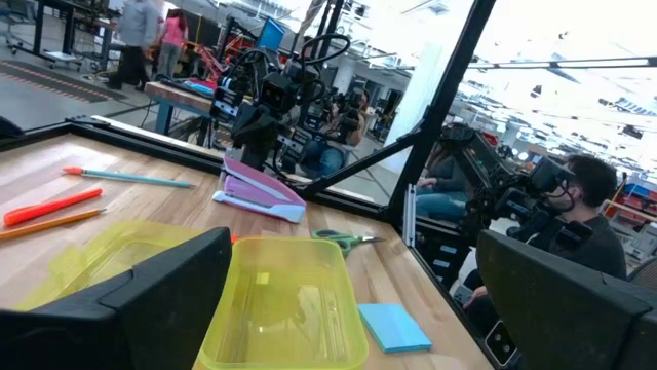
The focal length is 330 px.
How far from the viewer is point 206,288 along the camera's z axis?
0.088 m

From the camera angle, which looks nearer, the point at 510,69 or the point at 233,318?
the point at 233,318

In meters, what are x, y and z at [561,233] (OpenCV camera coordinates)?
(0.483, 0.096, 0.690)

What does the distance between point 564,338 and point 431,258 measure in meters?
0.821

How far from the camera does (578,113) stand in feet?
13.061

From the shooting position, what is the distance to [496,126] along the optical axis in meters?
4.273

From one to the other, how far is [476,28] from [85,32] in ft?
19.511

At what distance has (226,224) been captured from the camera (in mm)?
535

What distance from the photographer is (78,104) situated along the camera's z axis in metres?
3.744

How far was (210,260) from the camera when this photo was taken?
90 millimetres

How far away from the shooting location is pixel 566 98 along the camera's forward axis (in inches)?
157.25

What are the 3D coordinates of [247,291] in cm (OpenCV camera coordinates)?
(-10.0, 12.4, 40.0)

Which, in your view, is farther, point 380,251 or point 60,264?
point 380,251

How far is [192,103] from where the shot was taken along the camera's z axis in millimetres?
1646

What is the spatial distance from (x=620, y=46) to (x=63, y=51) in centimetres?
750.8

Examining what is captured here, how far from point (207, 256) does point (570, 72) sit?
499.8 cm

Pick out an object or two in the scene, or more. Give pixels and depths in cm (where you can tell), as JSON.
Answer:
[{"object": "pink stapler", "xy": [260, 192], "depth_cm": 60.4}, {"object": "translucent yellow-green plastic case", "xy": [257, 298], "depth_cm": 39.4}, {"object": "orange pen", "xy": [51, 206], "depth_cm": 41.1}, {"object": "wooden table", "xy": [42, 176], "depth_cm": 47.9}, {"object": "seated person", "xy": [575, 210]}, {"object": "orange pencil", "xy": [42, 225], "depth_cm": 37.4}]

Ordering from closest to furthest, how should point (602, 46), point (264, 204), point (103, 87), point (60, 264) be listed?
point (60, 264), point (264, 204), point (602, 46), point (103, 87)
